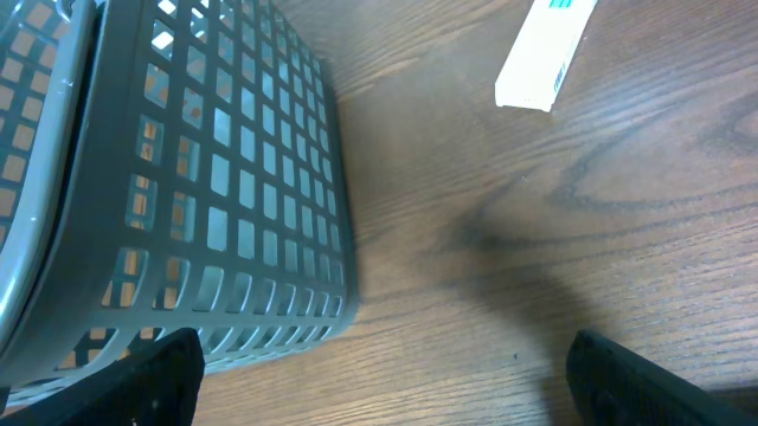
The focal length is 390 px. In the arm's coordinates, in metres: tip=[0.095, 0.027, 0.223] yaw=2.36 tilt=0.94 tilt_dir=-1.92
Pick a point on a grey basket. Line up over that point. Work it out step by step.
Grey basket: at (191, 224)
Where the gripper would land: (532, 357)
Error right in the picture ≈ -0.125 m
Error up in the picture ≈ 0.061 m
Picture right, in the arm's axes = (cos(yaw), sin(yaw)) = (cos(2.36), sin(2.36)) = (-0.710, 0.704)
Picture up, in the arm's axes = (-sin(yaw), cos(yaw)) = (-0.704, -0.710)
Move = error right × picture right + error up × picture up = -0.125 × (-0.710, 0.704) + 0.061 × (-0.704, -0.710) = (0.046, -0.131) m
Goal = tip + move = (0.095, 0.027) + (0.046, -0.131) = (0.141, -0.104) m
Length of the move = √(0.046² + (-0.131)²) = 0.139 m
Lined up before the move (within 0.02 m)? 0.139 ≥ 0.02, so no
